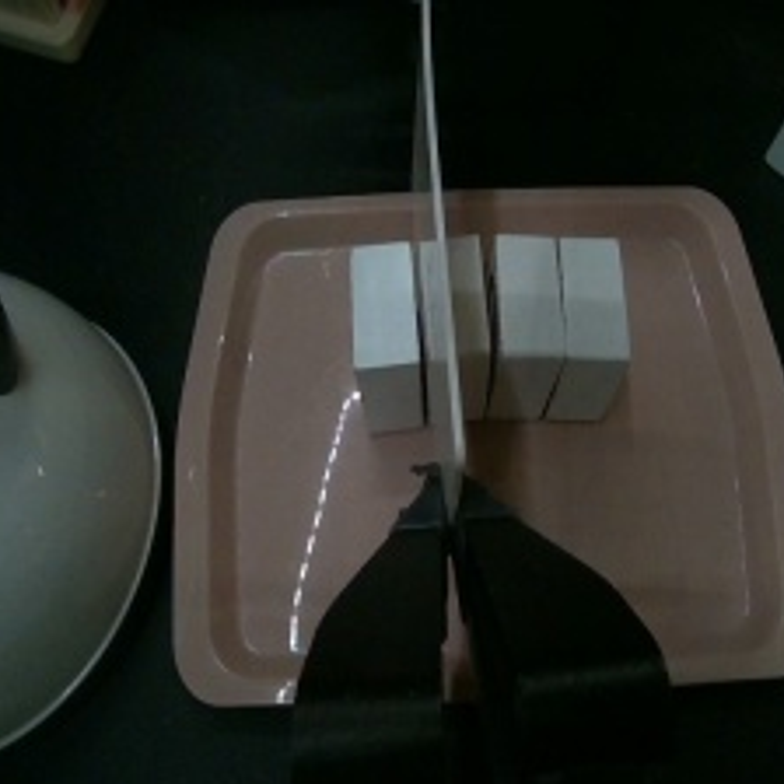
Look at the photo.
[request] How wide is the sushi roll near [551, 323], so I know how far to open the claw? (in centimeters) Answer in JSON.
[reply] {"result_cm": 2.0}
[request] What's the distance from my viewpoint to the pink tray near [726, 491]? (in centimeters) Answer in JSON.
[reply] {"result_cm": 19.7}
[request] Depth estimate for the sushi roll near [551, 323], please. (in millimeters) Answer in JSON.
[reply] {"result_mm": 171}
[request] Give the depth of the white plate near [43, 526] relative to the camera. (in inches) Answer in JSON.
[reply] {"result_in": 6.1}
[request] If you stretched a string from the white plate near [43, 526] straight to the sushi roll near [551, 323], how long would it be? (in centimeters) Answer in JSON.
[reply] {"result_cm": 15.6}
